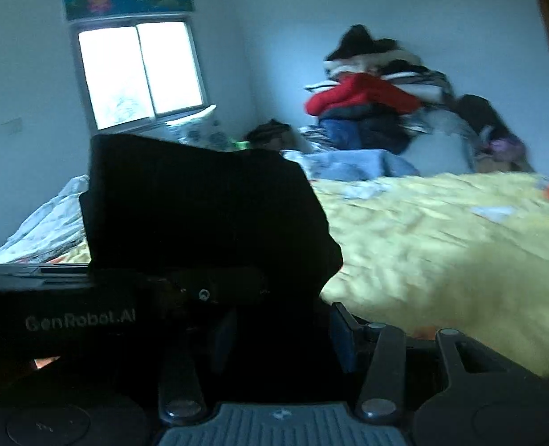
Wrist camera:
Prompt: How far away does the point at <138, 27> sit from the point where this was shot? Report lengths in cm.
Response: 224.1 cm.

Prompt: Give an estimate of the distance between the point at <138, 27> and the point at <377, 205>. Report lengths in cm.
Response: 264.9 cm.

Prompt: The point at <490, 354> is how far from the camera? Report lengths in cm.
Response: 6.9 cm.

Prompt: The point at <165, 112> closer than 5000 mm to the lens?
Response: Yes.

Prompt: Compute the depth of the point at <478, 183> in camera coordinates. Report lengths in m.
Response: 0.516 m.

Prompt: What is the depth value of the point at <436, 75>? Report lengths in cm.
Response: 180.4 cm.

